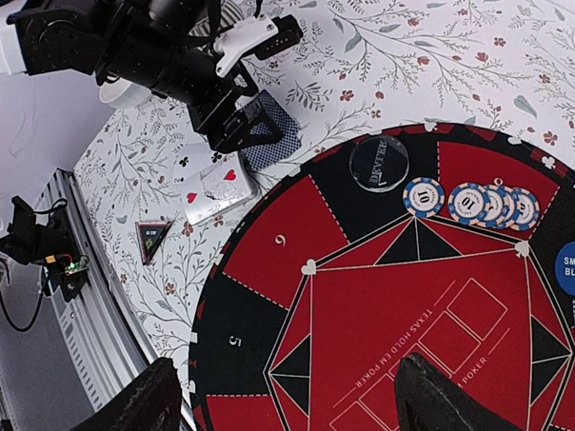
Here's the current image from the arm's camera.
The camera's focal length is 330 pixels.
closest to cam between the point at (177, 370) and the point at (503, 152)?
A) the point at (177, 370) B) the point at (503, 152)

B

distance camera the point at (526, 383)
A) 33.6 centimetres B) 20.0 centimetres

B

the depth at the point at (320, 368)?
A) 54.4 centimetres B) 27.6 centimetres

B

